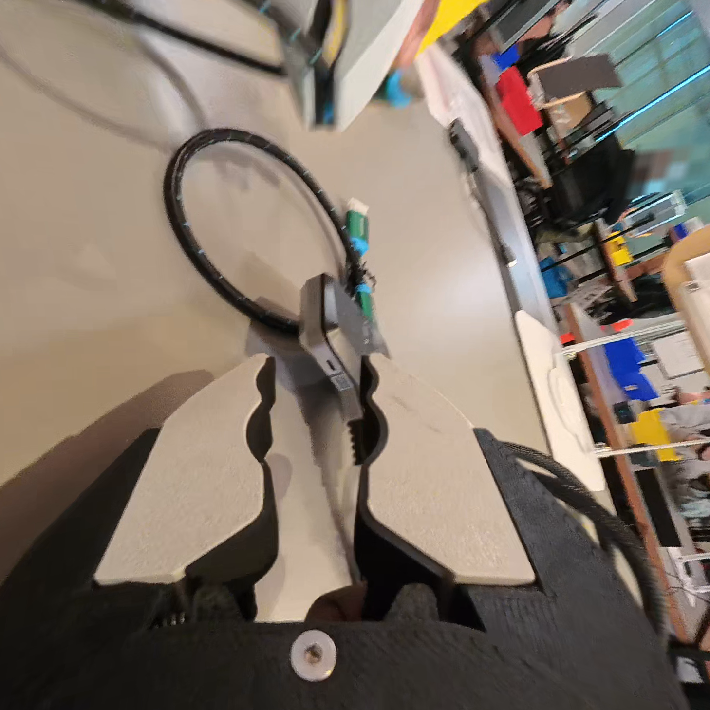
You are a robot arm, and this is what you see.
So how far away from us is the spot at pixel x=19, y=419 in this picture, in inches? 4.4 inches
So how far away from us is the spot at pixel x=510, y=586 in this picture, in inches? 2.4 inches
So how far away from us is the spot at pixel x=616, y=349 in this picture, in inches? 72.9 inches
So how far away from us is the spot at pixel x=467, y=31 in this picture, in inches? 81.1 inches
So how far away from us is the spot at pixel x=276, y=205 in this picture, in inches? 9.7 inches
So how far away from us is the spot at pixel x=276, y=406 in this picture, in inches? 7.5 inches
